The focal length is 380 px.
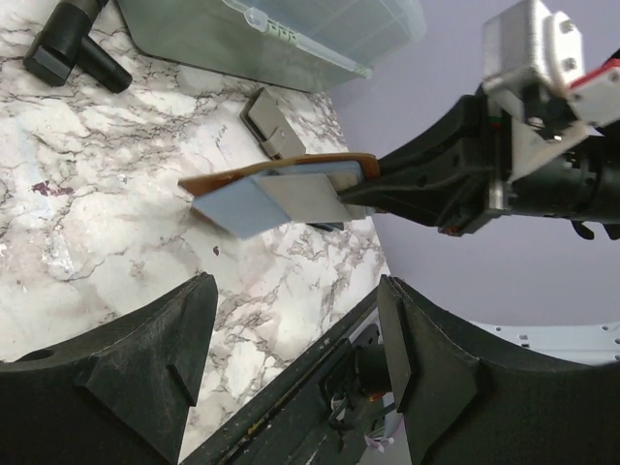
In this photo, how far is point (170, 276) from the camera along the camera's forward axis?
309mm

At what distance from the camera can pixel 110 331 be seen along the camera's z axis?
8.9 cm

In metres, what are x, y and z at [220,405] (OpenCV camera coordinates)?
(-0.077, 0.140, 0.314)

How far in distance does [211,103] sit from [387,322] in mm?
361

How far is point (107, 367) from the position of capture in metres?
0.073

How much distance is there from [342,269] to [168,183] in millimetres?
317

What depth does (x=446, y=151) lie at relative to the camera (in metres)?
0.231

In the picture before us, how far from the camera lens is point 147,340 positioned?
9.0 cm

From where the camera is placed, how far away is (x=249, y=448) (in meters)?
0.329

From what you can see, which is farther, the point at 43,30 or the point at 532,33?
the point at 43,30

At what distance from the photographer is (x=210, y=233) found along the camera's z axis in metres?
0.362

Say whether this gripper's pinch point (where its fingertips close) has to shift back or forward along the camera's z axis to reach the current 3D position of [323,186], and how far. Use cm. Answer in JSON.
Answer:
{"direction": "forward", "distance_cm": 14.8}

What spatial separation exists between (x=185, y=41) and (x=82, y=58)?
9.7cm

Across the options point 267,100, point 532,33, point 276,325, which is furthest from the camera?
point 267,100

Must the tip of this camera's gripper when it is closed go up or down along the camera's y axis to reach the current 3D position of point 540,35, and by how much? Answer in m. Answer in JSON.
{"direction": "up", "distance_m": 0.104}

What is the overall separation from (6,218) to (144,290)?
0.098 m

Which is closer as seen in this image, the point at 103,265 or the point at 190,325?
the point at 190,325

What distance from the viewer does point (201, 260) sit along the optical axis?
0.343 m

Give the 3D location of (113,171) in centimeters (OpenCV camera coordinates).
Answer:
(-15.4, -5.0, 29.1)

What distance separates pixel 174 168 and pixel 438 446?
0.324 meters

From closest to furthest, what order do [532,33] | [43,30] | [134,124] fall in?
[532,33], [43,30], [134,124]

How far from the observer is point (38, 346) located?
216 mm

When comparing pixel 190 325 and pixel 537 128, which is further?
pixel 537 128

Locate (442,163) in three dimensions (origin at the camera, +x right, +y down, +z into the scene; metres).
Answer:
(0.079, -0.045, 0.232)

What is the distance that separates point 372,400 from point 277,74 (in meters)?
0.460

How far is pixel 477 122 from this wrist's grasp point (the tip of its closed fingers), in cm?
15.3

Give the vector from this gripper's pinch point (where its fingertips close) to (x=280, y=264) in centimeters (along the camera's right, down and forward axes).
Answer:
(-3.2, 1.4, 29.8)
